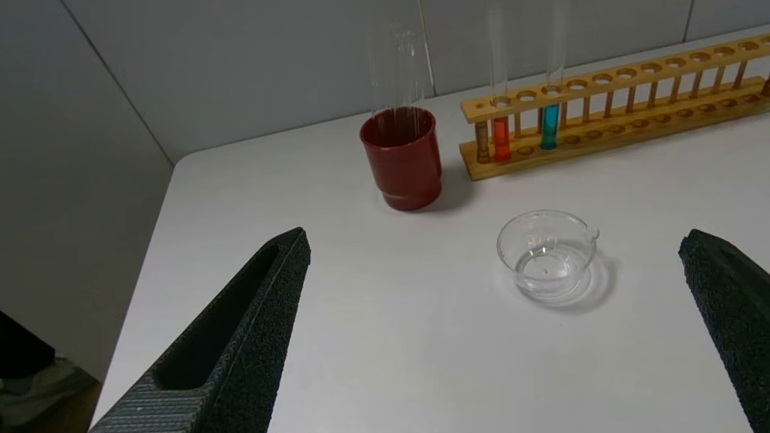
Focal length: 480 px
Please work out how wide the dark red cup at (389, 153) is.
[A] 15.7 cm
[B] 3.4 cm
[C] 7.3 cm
[C] 7.3 cm
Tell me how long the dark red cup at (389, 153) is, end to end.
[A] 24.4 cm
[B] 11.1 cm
[B] 11.1 cm
